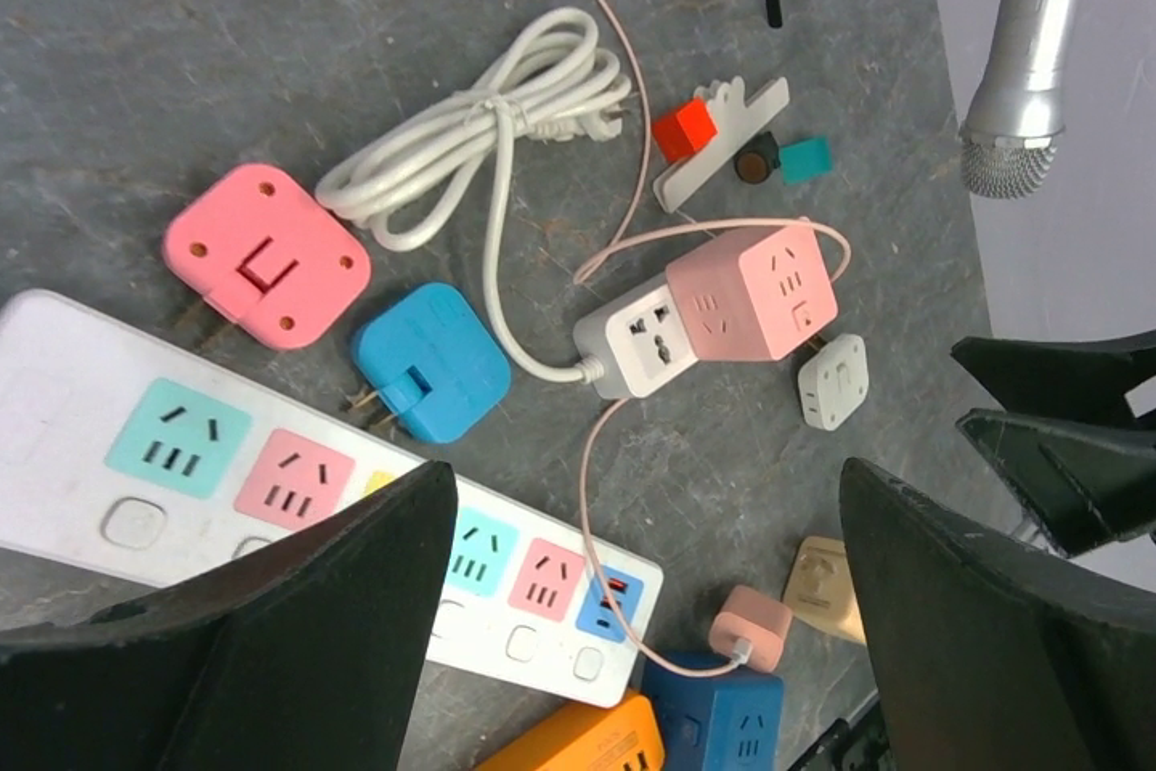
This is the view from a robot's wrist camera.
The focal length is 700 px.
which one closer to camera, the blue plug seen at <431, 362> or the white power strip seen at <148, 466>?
the white power strip
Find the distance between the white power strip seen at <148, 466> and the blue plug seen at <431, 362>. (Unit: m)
0.11 metres
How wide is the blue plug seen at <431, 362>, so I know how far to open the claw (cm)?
6 centimetres
